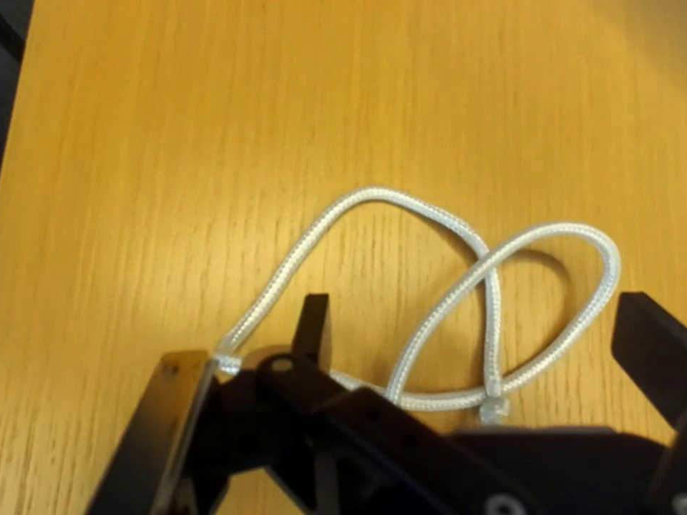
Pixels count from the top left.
the spot at pixel <212, 334> distance from the spot at pixel <137, 194> (cm): 6.3
distance from camera to the spot at pixel <137, 194> (cm): 21.3
estimated 3D distance, the spot at pixel <393, 453> to the spot at pixel <477, 99> (cm): 19.4
the spot at pixel <477, 99> depth from viewpoint (cm): 23.6
measured depth of the spot at pixel <212, 334> (cm): 20.6
viewer distance to the spot at pixel <202, 222> (cm): 21.4
more distant of the spot at pixel <393, 453> / the spot at pixel <448, 46>: spot at pixel <448, 46>
